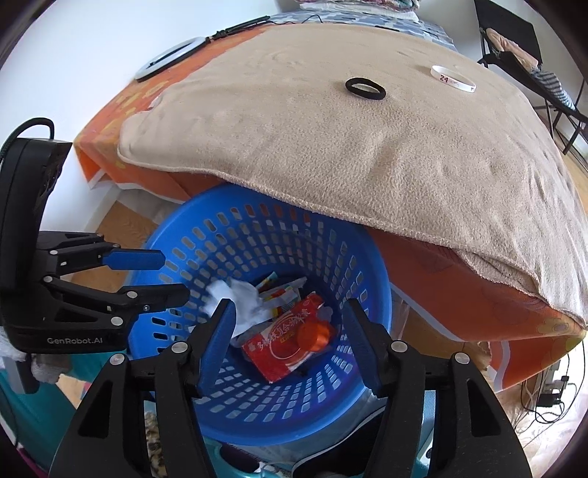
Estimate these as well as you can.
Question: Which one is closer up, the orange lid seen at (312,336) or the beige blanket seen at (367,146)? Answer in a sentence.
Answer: The beige blanket is the nearer one.

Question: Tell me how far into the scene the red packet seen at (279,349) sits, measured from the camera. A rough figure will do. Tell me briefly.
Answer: 323 millimeters from the camera.

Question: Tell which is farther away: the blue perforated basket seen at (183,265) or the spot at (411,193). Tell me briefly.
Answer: the blue perforated basket seen at (183,265)

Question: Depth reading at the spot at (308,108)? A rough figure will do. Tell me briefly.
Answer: 181 millimeters, roughly.

